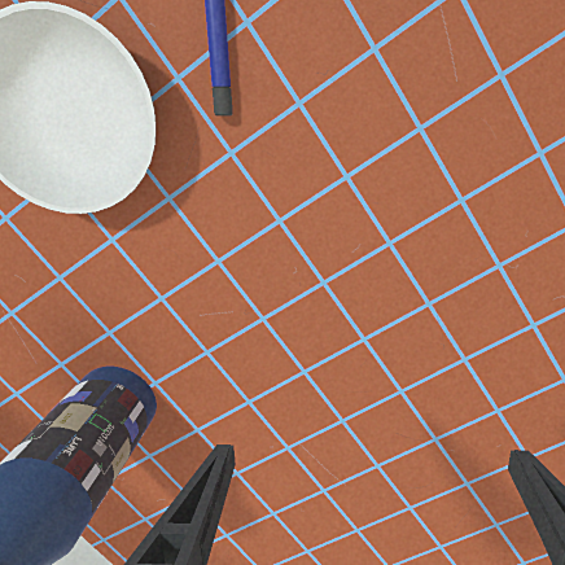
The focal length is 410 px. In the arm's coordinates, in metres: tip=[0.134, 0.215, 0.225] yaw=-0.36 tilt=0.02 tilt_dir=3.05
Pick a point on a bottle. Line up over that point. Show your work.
Bottle: at (56, 474)
Spot straight below the gripper: (355, 275)
Error right in the picture: about -0.149 m
Error up in the picture: about -0.075 m
Picture right, in the arm's axes = (cos(yaw), sin(yaw)) = (cos(-0.36), sin(-0.36)) = (0.936, -0.352)
Picture up, in the arm's axes = (-sin(yaw), cos(yaw)) = (0.352, 0.936)
Move = error right * picture right + error up * picture up = -0.149 * (0.936, -0.352) + (-0.075) * (0.352, 0.936) = (-0.166, -0.018) m
Goal = tip + move = (0.134, 0.215) + (-0.166, -0.018) = (-0.032, 0.197) m
Distance to move = sqrt((-0.166)^2 + (-0.018)^2) = 0.167 m
Lined up before moving (within 0.02 m)? 0.167 >= 0.02, so no
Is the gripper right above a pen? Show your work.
Pen: at (217, 27)
Spot straight below the gripper: (355, 275)
Error right in the picture: about -0.071 m
Error up in the picture: about 0.132 m
Picture right, in the arm's axes = (cos(yaw), sin(yaw)) = (cos(-0.36), sin(-0.36)) = (0.936, -0.352)
Picture up, in the arm's axes = (-sin(yaw), cos(yaw)) = (0.352, 0.936)
Move = error right * picture right + error up * picture up = -0.071 * (0.936, -0.352) + 0.132 * (0.352, 0.936) = (-0.020, 0.149) m
Goal = tip + move = (0.134, 0.215) + (-0.020, 0.149) = (0.114, 0.364) m
Distance to move = sqrt((-0.020)^2 + 0.149^2) = 0.150 m
Lined up (within 0.02 m)? 0.150 >= 0.02, so no
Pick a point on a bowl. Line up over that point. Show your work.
Bowl: at (56, 106)
Spot straight below the gripper: (355, 275)
Error right in the picture: about -0.164 m
Error up in the picture: about 0.098 m
Picture right, in the arm's axes = (cos(yaw), sin(yaw)) = (cos(-0.36), sin(-0.36)) = (0.936, -0.352)
Picture up, in the arm's axes = (-sin(yaw), cos(yaw)) = (0.352, 0.936)
Move = error right * picture right + error up * picture up = -0.164 * (0.936, -0.352) + 0.098 * (0.352, 0.936) = (-0.119, 0.149) m
Goal = tip + move = (0.134, 0.215) + (-0.119, 0.149) = (0.015, 0.364) m
Distance to move = sqrt((-0.119)^2 + 0.149^2) = 0.191 m
Lined up before moving (within 0.02 m)? 0.191 >= 0.02, so no
